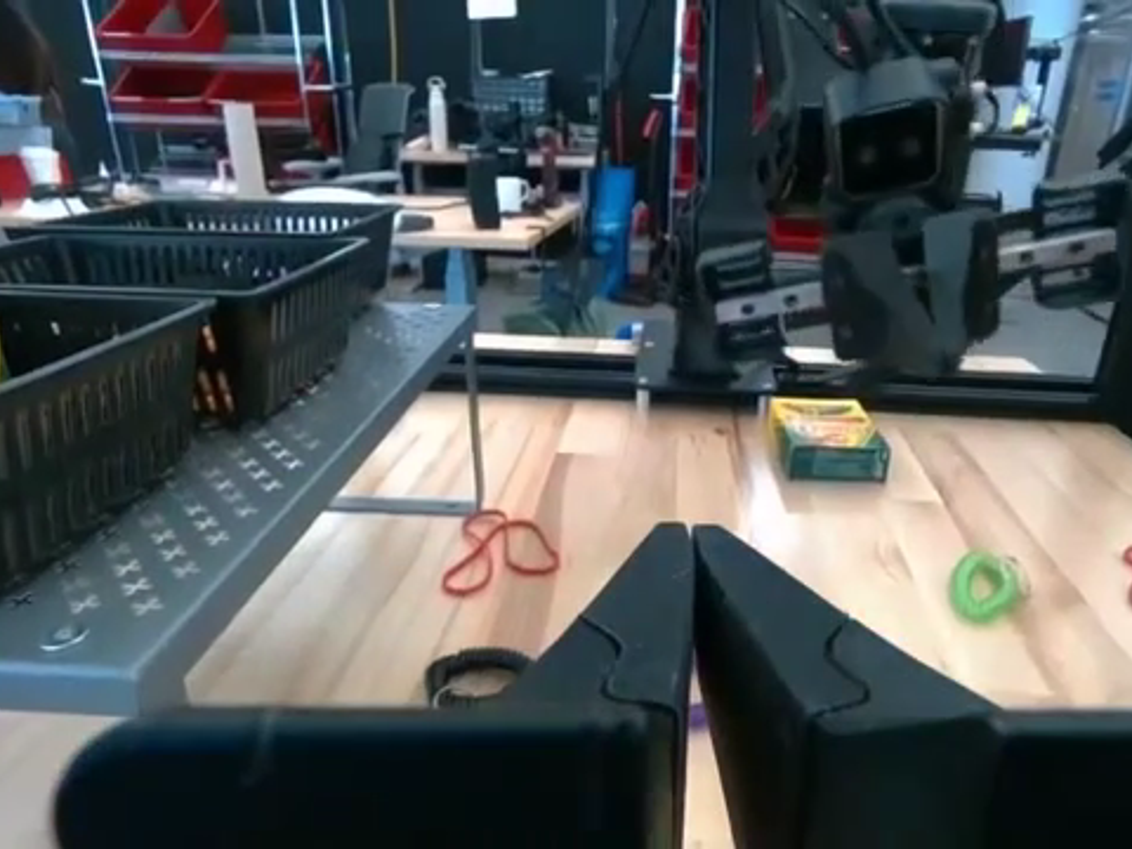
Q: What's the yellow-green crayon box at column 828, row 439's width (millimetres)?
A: 81
